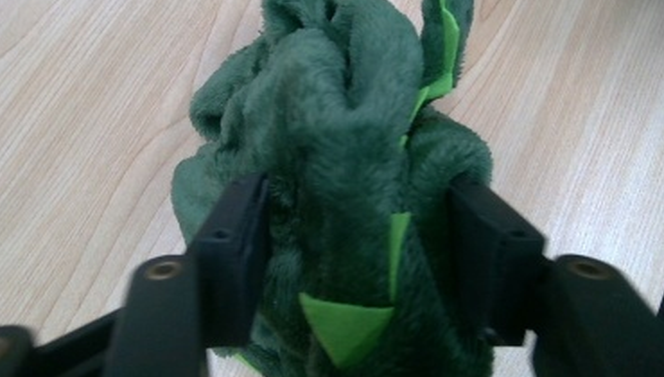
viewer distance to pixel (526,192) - 20 cm
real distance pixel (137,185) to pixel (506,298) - 17 cm
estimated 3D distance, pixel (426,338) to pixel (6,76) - 24 cm
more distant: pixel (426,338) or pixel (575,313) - Pixel (426,338)
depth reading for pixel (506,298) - 8 cm
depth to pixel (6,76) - 20 cm
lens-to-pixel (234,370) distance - 18 cm
